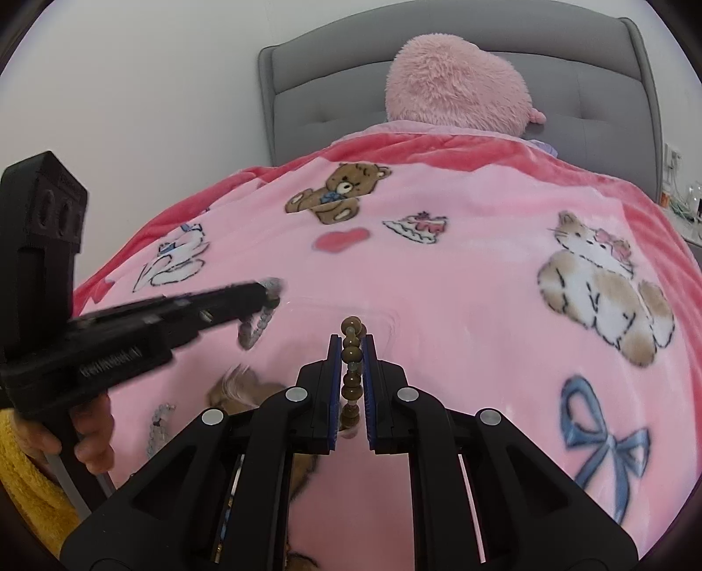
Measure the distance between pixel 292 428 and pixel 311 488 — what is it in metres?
0.131

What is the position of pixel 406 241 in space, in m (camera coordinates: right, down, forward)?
(0.078, -0.049, 0.360)

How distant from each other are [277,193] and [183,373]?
466 mm

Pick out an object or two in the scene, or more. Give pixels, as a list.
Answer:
- brown bead bracelet [352, 363]

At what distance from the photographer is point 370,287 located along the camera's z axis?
300 millimetres

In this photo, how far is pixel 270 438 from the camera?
0.058 metres

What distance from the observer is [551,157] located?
0.436m

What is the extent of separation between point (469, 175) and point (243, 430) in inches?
19.93

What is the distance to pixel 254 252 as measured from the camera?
41.6 centimetres

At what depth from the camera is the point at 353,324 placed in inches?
5.08

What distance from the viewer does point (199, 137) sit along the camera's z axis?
0.832m

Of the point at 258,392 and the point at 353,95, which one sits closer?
the point at 258,392

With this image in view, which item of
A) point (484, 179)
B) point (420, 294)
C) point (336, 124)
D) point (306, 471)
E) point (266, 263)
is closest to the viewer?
point (306, 471)

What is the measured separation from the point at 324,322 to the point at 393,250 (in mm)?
135

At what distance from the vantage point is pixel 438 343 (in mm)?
221

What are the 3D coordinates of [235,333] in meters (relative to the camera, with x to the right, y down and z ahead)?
(-0.131, 0.065, 0.288)

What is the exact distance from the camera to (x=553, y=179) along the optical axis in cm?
39.0

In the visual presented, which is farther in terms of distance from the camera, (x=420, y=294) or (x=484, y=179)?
(x=484, y=179)
